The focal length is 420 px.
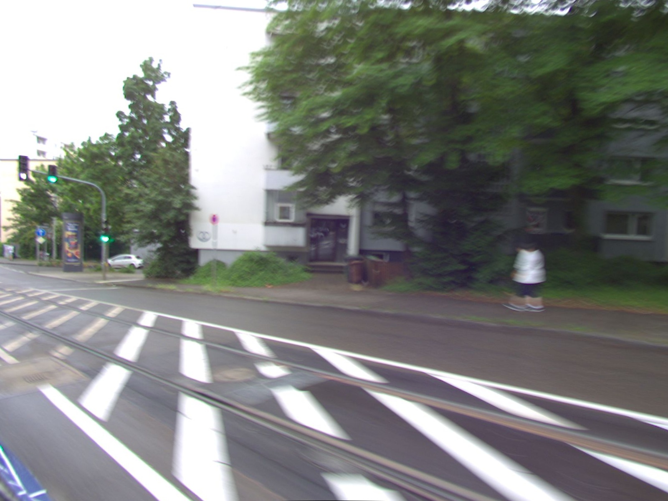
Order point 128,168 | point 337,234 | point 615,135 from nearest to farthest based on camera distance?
point 615,135 → point 337,234 → point 128,168

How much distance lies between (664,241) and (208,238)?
929 inches

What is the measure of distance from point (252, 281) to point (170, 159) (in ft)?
29.4

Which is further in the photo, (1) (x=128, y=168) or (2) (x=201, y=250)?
(1) (x=128, y=168)

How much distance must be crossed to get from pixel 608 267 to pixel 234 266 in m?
14.6

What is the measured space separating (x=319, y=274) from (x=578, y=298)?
11.7 meters

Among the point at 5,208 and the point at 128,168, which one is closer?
the point at 128,168

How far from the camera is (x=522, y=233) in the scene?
42.0ft

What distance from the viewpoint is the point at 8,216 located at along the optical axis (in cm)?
5657

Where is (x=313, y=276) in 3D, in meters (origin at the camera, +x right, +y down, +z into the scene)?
(-0.94, 1.17, 19.55)

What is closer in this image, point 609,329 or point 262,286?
point 609,329

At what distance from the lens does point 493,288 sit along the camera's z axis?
12084 mm

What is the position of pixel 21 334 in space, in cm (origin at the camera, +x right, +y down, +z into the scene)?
(-576, 150, 768)

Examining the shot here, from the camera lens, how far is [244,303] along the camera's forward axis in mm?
12505

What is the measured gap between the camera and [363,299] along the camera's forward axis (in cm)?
1201

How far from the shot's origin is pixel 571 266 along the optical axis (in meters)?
12.9

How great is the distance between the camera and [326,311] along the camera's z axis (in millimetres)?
10618

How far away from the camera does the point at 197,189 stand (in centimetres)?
2190

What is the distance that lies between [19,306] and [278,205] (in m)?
11.4

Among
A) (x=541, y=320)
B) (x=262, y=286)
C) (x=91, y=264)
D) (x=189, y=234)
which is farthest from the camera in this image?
(x=91, y=264)

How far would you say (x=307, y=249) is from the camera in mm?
22371

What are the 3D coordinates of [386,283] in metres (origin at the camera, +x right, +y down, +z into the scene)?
(2.03, 1.25, 16.10)

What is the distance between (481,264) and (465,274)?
23.8 inches
